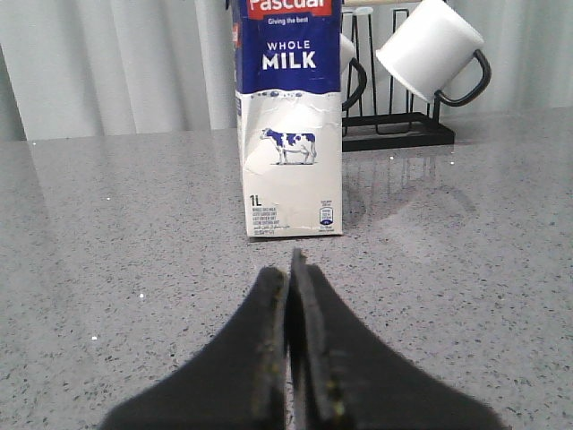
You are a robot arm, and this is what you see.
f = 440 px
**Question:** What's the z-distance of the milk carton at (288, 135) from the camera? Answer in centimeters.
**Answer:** 30.9

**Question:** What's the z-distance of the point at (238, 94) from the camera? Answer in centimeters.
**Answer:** 30.6

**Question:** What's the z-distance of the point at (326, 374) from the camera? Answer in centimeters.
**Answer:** 6.4

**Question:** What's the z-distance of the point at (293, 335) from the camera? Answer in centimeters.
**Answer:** 10.6

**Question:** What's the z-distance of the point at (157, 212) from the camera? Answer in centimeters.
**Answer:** 41.0

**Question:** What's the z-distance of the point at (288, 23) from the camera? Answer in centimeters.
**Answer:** 28.4

